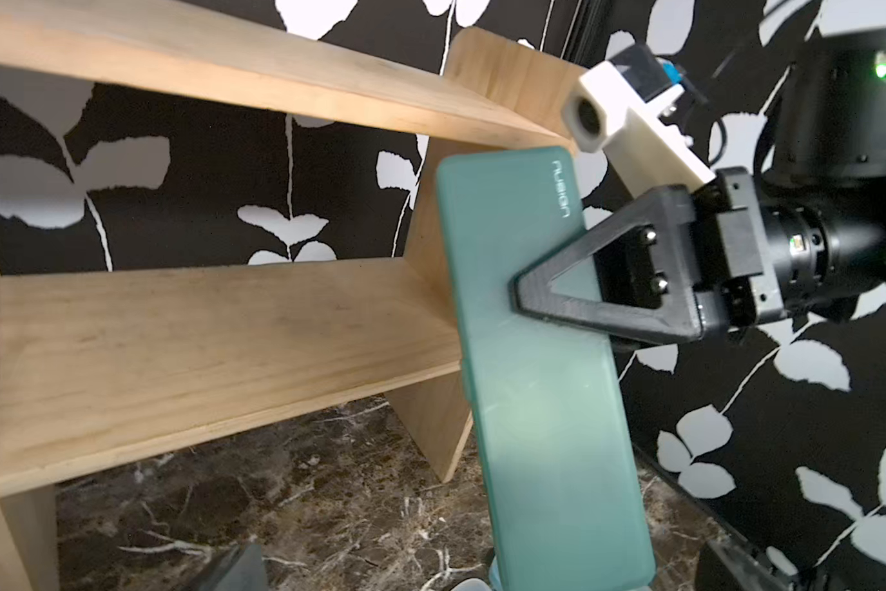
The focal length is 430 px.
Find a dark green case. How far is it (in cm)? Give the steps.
Location: (573, 546)
Edges: (467, 393), (613, 364)
Size in pixels = sqrt((613 - 467)**2 + (393 - 364)**2) = 149 px
Actual size ~ 6.8 cm
Distance = focal length * actual size / size in pixels = 430 * 6.8 / 149 = 19.6 cm
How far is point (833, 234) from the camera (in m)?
0.210
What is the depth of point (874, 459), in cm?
61.1
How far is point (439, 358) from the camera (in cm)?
43.7
